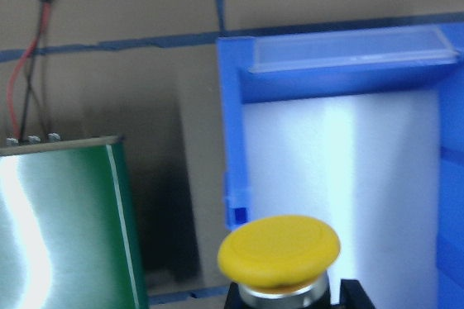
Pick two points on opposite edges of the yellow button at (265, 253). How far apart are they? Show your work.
True span ≈ 4.3 cm
Edge pixels: (219, 262), (338, 241)
Span in pixels = sqrt((338 - 219)^2 + (262 - 241)^2) = 121 px
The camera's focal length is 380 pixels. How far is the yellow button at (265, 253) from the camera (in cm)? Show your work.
Distance from the camera = focal length * true span / span in pixels = 380 * 4.3 / 121 = 13.5 cm
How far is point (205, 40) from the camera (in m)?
0.333
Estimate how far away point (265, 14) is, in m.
0.334
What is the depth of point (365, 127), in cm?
33.0
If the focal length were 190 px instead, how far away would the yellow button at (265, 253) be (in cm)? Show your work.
Distance from the camera = focal length * true span / span in pixels = 190 * 4.3 / 121 = 6.8 cm
